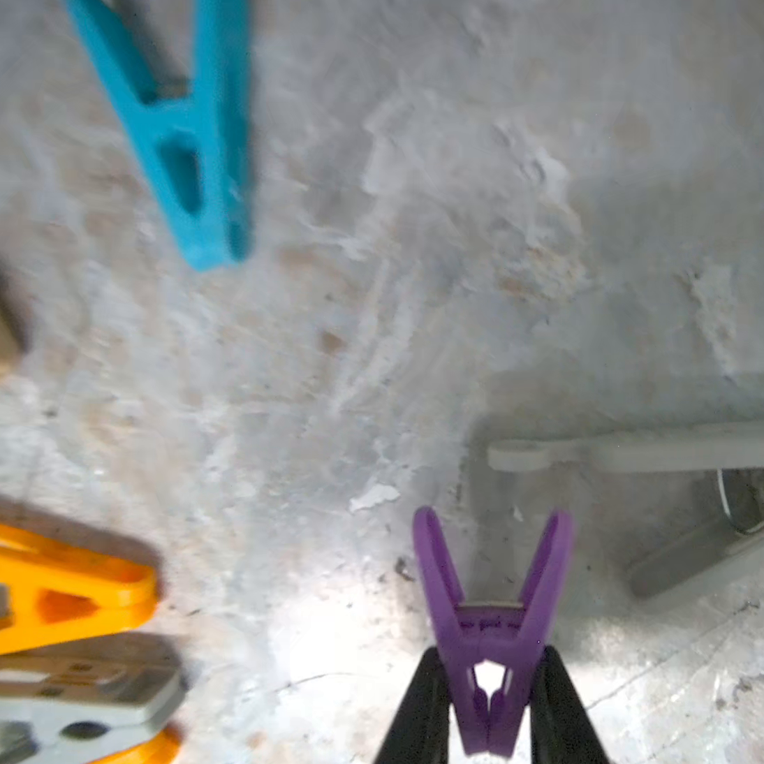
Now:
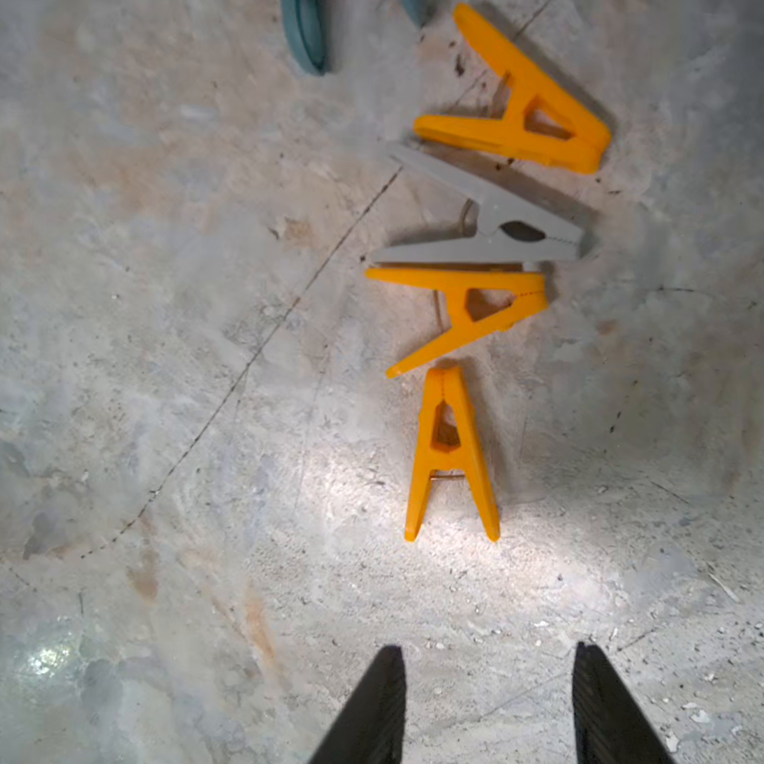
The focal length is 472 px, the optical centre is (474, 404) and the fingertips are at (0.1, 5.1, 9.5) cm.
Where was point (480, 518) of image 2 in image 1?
out of view
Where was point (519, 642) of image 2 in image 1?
out of view
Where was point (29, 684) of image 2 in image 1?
out of view
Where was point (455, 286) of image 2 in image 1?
out of view
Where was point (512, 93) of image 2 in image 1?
[12, 595]
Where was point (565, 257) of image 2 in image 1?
[139, 737]
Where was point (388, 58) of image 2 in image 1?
out of view
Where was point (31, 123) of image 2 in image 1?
out of view
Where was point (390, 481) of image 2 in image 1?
out of view
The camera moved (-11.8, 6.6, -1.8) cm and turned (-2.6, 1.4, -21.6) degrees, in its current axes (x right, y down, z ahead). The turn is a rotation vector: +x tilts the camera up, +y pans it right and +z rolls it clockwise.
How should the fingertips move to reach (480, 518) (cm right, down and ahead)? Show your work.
Same point in image 1: out of view, so can't triangulate
Depth ≈ 14.3 cm
Right of the camera ≈ 0.2 cm
Down from the camera ≈ 3.2 cm
From the fingertips = (right, down, depth) − fingertips = (0.2, 3.2, 14.3) − (0.1, 5.1, 9.5) = (0.1, -1.9, 4.8) cm
If I closed now, would that point be between the fingertips? no
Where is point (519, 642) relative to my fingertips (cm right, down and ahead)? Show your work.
Same point in image 1: out of view, so can't triangulate
Depth ≈ 15.3 cm
Right of the camera ≈ 1.5 cm
Down from the camera ≈ 7.2 cm
From the fingertips = (right, down, depth) − fingertips = (1.5, 7.2, 15.3) − (0.1, 5.1, 9.5) = (1.4, 2.1, 5.8) cm
If I closed now, would that point be between the fingertips? no
